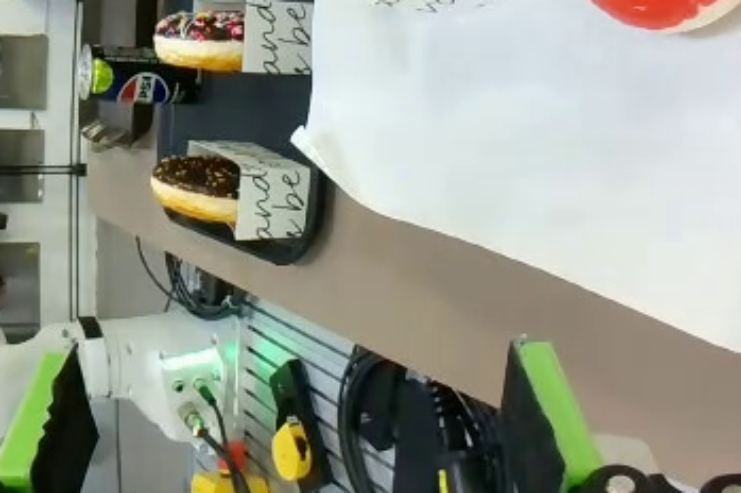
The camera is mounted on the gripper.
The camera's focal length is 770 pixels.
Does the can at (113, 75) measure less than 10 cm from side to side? yes
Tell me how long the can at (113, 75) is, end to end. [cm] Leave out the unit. 11.7
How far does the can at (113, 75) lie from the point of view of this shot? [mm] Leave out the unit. 702
